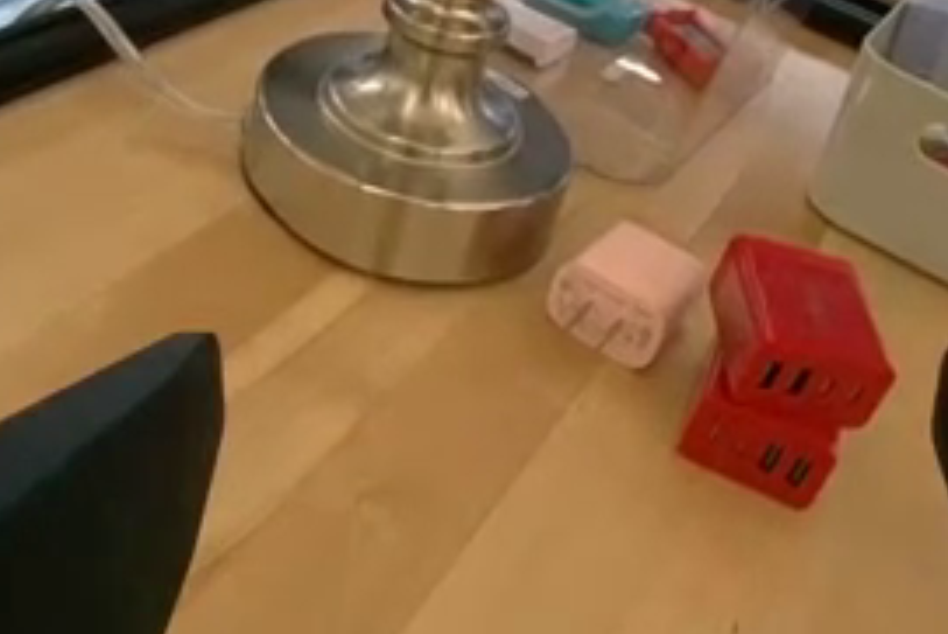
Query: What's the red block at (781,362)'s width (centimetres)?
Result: Roughly 4.9cm
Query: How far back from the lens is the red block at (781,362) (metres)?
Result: Roughly 0.343m
